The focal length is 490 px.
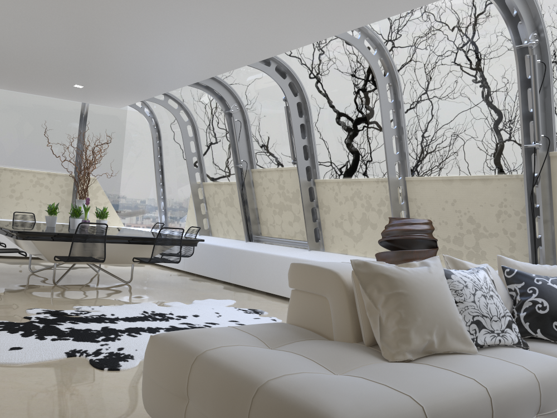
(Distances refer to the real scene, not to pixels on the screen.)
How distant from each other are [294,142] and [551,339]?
174 inches

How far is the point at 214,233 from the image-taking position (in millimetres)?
9419

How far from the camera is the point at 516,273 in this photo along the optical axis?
10.7 feet

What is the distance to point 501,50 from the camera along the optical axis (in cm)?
466

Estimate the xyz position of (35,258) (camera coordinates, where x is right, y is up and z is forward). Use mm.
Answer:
(-4812, -978, 9808)

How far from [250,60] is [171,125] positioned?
464 centimetres

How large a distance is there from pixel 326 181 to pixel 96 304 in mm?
3309

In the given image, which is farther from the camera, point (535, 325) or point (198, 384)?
point (535, 325)

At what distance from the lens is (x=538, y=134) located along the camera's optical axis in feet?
14.2

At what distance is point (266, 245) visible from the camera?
7.76 metres

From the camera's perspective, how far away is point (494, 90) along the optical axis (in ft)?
15.9

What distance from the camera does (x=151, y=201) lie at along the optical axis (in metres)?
10.8

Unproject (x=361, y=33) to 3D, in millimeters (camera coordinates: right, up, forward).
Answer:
(892, 1877, 5295)

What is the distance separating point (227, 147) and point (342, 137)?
8.94 feet

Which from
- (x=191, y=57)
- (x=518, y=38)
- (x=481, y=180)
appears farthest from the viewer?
(x=191, y=57)

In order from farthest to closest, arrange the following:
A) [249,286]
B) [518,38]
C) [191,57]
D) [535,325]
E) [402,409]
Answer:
[249,286] > [191,57] > [518,38] > [535,325] > [402,409]

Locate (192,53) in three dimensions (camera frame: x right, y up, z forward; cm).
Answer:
(-97, 175, 557)

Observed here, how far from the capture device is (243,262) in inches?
306

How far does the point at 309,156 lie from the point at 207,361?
5061 mm

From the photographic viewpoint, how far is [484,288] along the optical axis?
9.27 ft

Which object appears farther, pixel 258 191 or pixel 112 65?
pixel 258 191

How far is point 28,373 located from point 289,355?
1.89 metres

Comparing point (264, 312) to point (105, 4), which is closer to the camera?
point (105, 4)
